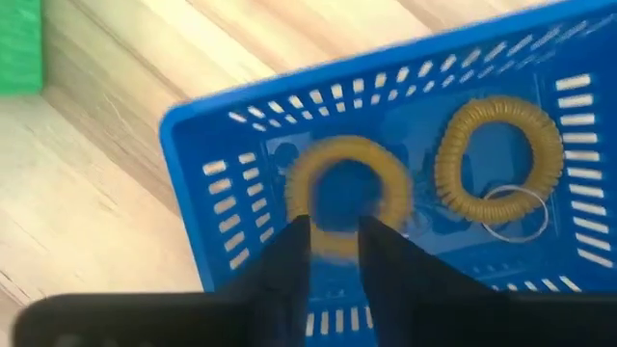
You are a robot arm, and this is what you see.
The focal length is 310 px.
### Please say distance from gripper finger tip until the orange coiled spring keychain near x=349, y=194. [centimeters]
~3.9cm.

